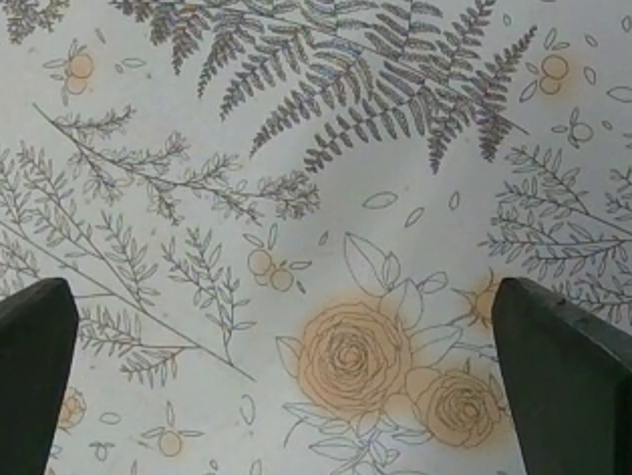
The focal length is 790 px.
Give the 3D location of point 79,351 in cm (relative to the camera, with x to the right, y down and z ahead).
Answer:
(-9.2, 4.4, 30.5)

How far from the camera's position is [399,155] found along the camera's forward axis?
0.929ft

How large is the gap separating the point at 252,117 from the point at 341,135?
34mm

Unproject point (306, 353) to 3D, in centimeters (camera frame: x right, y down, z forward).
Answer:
(-0.4, 4.2, 29.0)

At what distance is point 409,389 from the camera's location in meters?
0.283

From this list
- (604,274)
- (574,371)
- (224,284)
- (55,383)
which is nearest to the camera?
(574,371)

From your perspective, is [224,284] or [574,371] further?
[224,284]

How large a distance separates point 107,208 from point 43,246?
31 millimetres

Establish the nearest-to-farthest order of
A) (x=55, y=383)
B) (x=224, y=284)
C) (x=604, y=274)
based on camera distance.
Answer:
(x=55, y=383), (x=604, y=274), (x=224, y=284)

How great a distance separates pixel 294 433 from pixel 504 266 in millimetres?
96

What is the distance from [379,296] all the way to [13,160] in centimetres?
15.5

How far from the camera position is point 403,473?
28.4 cm

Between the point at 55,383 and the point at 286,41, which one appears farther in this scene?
the point at 286,41

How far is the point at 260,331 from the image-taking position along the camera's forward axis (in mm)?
293

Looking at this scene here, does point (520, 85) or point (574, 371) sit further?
point (520, 85)

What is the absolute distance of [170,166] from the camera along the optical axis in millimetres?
298

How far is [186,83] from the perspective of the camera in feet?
0.974

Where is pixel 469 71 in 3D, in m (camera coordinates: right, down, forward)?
(0.054, -0.059, 0.278)

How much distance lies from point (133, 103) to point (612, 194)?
0.178m

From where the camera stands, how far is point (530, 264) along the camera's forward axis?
0.276 metres

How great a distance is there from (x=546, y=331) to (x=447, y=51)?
0.177 metres

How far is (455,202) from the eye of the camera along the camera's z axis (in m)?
0.280

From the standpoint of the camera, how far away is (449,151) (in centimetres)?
28.0
